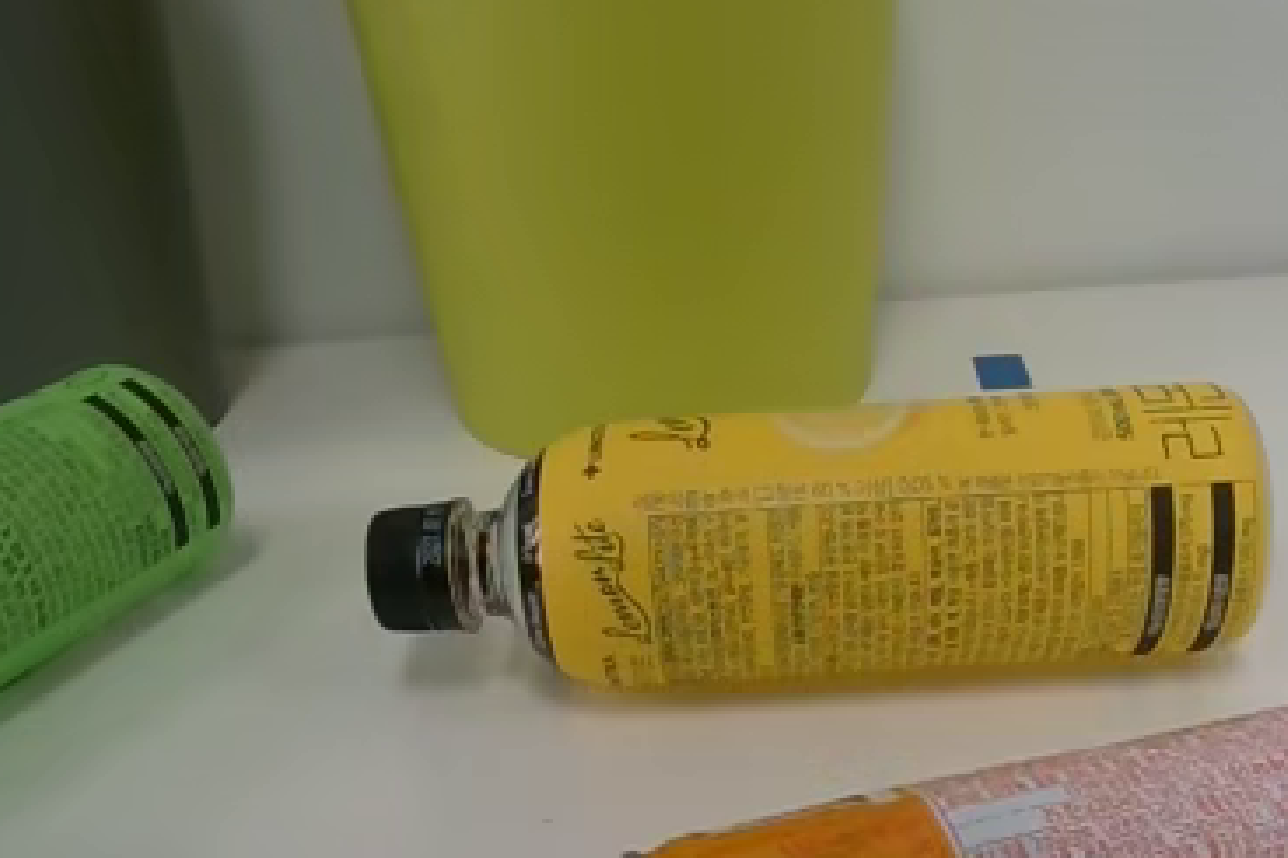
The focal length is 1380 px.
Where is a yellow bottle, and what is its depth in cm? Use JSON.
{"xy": [880, 537], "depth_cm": 30.1}
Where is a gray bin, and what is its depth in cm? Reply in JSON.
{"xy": [36, 47], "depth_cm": 42.6}
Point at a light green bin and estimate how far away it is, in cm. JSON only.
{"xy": [610, 12], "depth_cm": 38.6}
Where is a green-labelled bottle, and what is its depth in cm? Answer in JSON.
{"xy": [36, 530], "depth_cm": 34.4}
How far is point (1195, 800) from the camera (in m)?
0.204
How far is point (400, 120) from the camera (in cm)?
43.2
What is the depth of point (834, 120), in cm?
43.4
